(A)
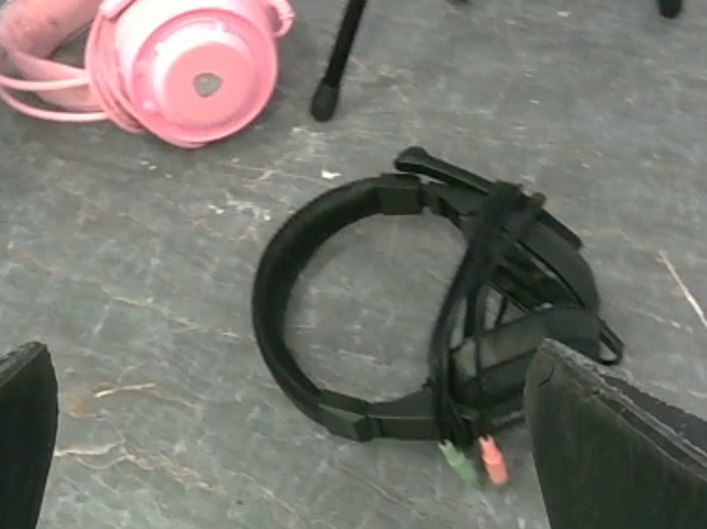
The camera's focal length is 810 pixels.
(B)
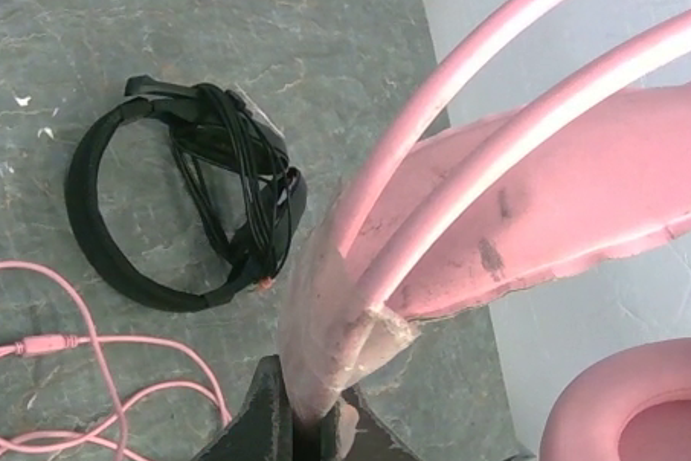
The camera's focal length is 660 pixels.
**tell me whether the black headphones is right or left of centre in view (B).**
Left

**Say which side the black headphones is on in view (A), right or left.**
Right

